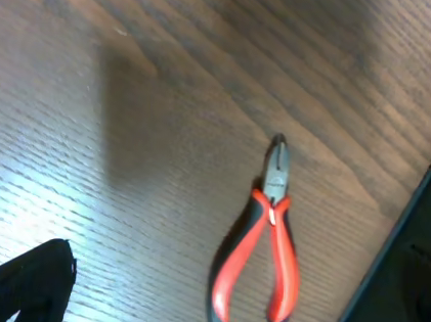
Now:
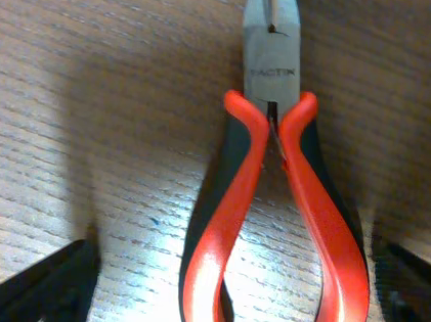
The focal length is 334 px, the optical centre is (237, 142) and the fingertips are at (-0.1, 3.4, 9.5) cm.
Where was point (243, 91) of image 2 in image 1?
[262, 190]
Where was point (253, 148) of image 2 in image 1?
[263, 215]
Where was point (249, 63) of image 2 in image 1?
[267, 180]
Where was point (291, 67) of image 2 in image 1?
[283, 184]
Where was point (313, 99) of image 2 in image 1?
[291, 200]
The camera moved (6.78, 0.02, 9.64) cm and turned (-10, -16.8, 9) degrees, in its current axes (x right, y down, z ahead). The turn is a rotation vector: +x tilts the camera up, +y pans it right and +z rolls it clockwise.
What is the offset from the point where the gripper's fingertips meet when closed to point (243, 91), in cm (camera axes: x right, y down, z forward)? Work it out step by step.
In image 1: (262, 190)
Lens distortion: small
With the camera's turn undone = (262, 190) rotated by (10, 16.8, -9) degrees = (368, 120)
Shift in x = 368 − 243 = 125 px
Pixels from centre = 368 − 237 = 131 px
Depth = (focal length × move right − pixels from centre × move ahead) ÷ shift = (334 × 6.78 − 131 × 9.64) ÷ 125 = (2264.52 − 1262.84) ÷ 125 = 1001.68 ÷ 125 = 8.0 cm
Right of the camera = (x − centre x) × depth ÷ focal length = (243 − 237) × 8.0 ÷ 334 = 0.1 cm
Down from the camera = (y − centre y) × depth ÷ focal length = (91 − 142) × 8.0 ÷ 334 = -1.2 cm
From the fingertips = (right, down, depth) − fingertips = (0.1, -1.2, 8.0) − (-0.1, 3.4, 9.5) = (0.2, -4.6, -1.5) cm
Between the fingers? no
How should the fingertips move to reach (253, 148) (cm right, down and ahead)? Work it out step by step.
In image 1: (263, 215)
Lens distortion: small
With the camera's turn undone = (263, 215) rotated by (10, 16.8, -9) degrees = (372, 145)
Shift in x = 372 − 253 = 119 px
Pixels from centre = 372 − 237 = 135 px
Depth = (focal length × move right − pixels from centre × move ahead) ÷ shift = (334 × 6.78 − 135 × 9.64) ÷ 119 = (2264.52 − 1301.4) ÷ 119 = 963.12 ÷ 119 = 8.1 cm
Right of the camera = (x − centre x) × depth ÷ focal length = (253 − 237) × 8.1 ÷ 334 = 0.4 cm
Down from the camera = (y − centre y) × depth ÷ focal length = (148 − 142) × 8.1 ÷ 334 = 0.1 cm
From the fingertips = (right, down, depth) − fingertips = (0.4, 0.1, 8.1) − (-0.1, 3.4, 9.5) = (0.5, -3.3, -1.4) cm
Between the fingers? no
